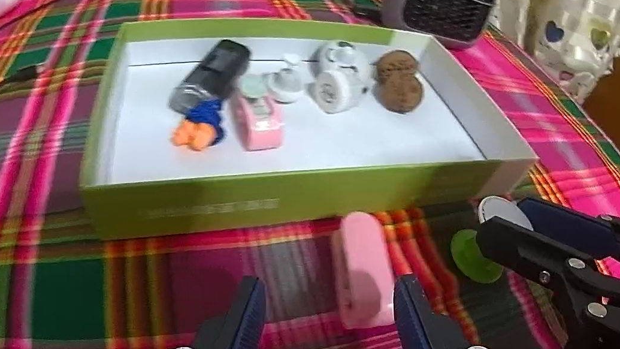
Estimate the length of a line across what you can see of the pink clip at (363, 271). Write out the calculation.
Actual span ≈ 4.8 cm
Endpoints: (358, 212), (368, 328)
Apparent span = √((368 − 358)² + (328 − 212)²) = 116 px
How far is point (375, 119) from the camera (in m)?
0.240
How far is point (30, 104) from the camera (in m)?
0.181
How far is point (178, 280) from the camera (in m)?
0.142
